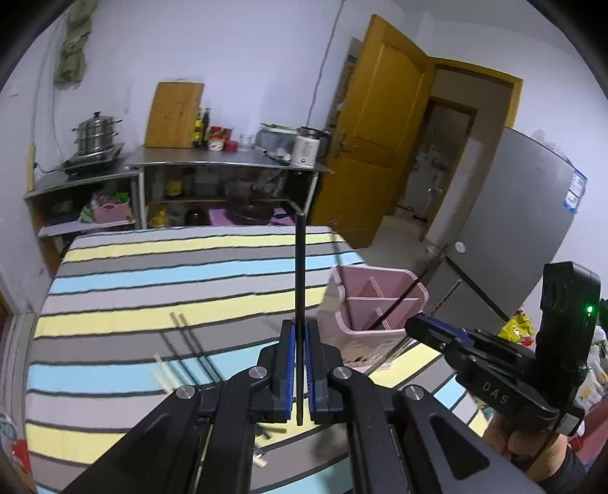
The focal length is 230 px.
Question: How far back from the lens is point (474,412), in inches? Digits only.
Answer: 11.3

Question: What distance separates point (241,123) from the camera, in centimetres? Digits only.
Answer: 132.9

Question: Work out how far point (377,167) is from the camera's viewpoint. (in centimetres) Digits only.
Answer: 166.6

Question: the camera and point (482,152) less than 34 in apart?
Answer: no

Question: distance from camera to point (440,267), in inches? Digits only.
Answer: 42.5

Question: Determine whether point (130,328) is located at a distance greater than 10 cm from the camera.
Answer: yes

